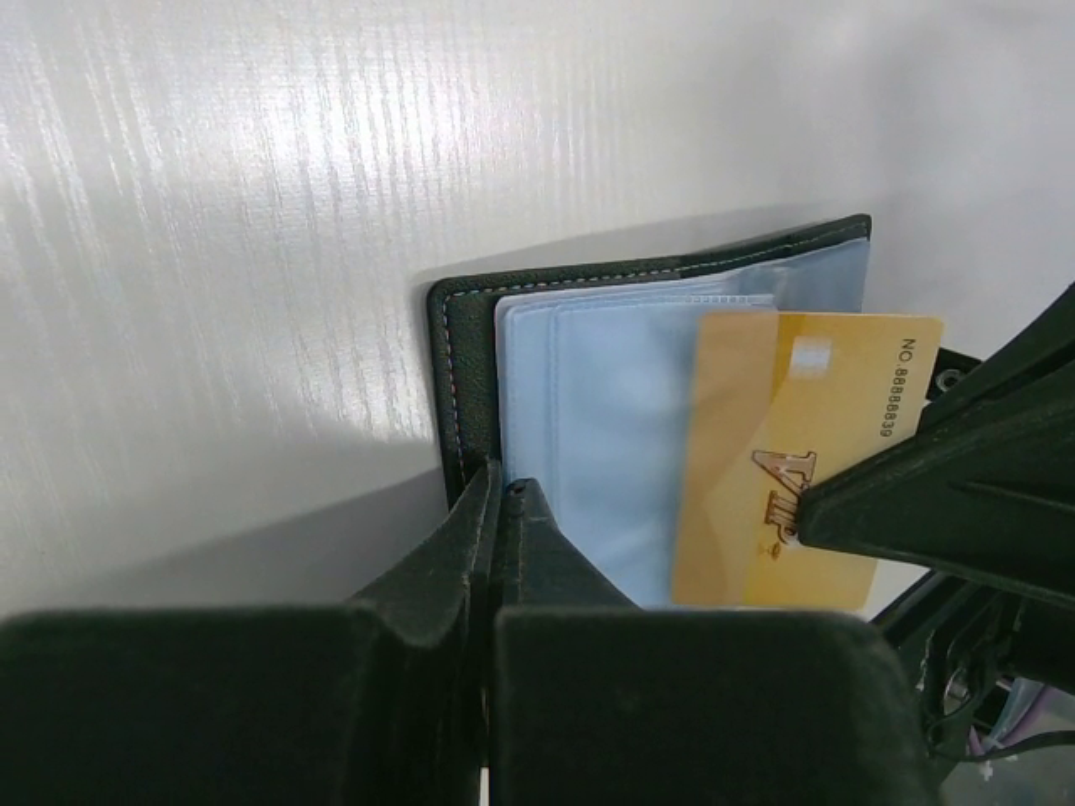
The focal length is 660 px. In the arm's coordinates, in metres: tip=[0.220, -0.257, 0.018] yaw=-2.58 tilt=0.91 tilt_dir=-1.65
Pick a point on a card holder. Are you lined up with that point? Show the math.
Card holder: at (457, 371)
Going straight down, the gripper lands at: (494, 485)
Offset right in the picture ~ -0.012 m
Offset up in the picture ~ 0.028 m
Picture right, in the arm's axes = (cos(yaw), sin(yaw)) = (cos(-2.58), sin(-2.58)) = (-0.846, -0.533)
Picture up, in the arm's axes = (-sin(yaw), cos(yaw)) = (0.533, -0.846)
Move = offset right * picture right + offset up * picture up = -0.012 * (-0.846, -0.533) + 0.028 * (0.533, -0.846) = (0.025, -0.017) m
New position = tip + move = (0.220, -0.257) + (0.025, -0.017) = (0.245, -0.274) m
Distance to move = sqrt(0.025**2 + (-0.017)**2) = 0.030 m
Lined up (within 0.02 m)? 0.030 >= 0.02, so no
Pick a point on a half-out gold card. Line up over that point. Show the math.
Half-out gold card: at (807, 455)
Going straight down, the gripper lands at: (494, 485)
Offset right in the picture ~ 0.066 m
Offset up in the picture ~ 0.004 m
Picture right, in the arm's axes = (cos(yaw), sin(yaw)) = (cos(-2.58), sin(-2.58)) = (-0.846, -0.533)
Picture up, in the arm's axes = (-sin(yaw), cos(yaw)) = (0.533, -0.846)
Move = offset right * picture right + offset up * picture up = 0.066 * (-0.846, -0.533) + 0.004 * (0.533, -0.846) = (-0.054, -0.039) m
New position = tip + move = (0.220, -0.257) + (-0.054, -0.039) = (0.166, -0.296) m
Distance to move = sqrt((-0.054)**2 + (-0.039)**2) = 0.067 m
Lined up before the move (within 0.02 m)? 0.067 >= 0.02, so no
